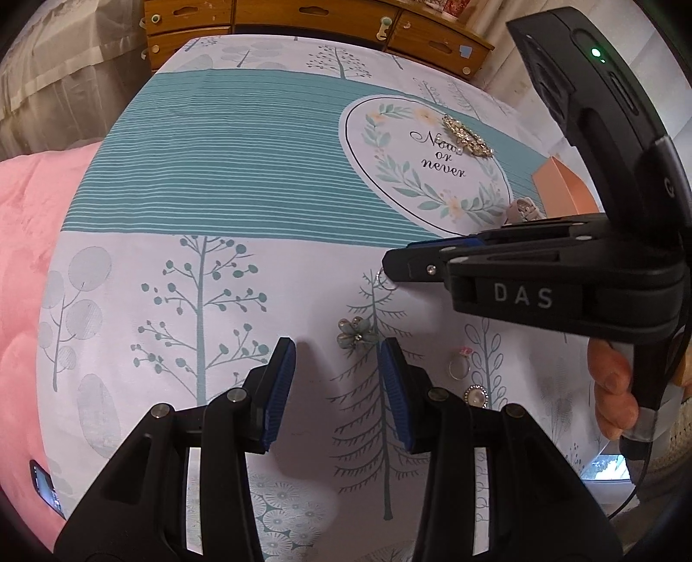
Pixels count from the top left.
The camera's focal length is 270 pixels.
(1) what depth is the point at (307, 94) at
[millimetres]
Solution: 227mm.
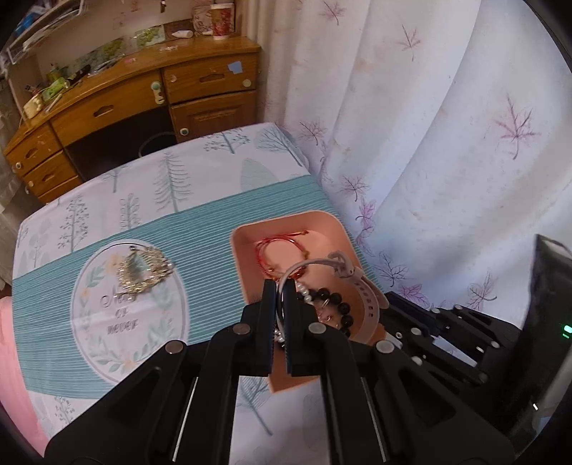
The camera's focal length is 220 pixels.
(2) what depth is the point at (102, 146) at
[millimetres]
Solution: 622mm.
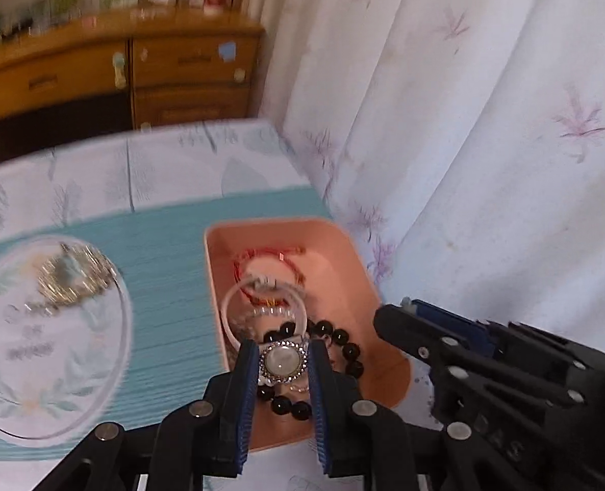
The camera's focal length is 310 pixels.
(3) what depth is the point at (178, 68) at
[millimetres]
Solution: 682mm.
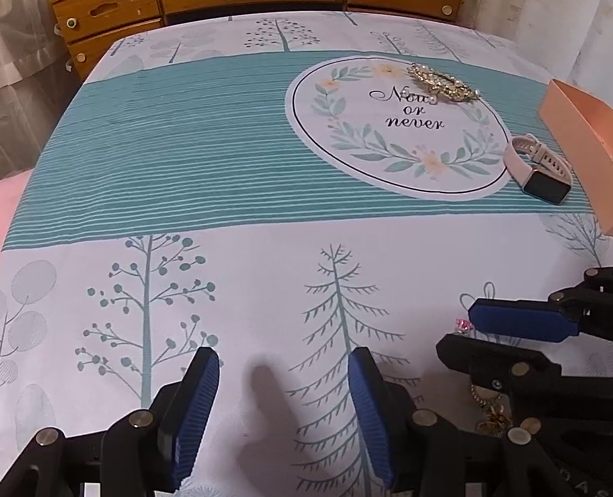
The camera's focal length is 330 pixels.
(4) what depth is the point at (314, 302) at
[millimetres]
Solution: 165mm.
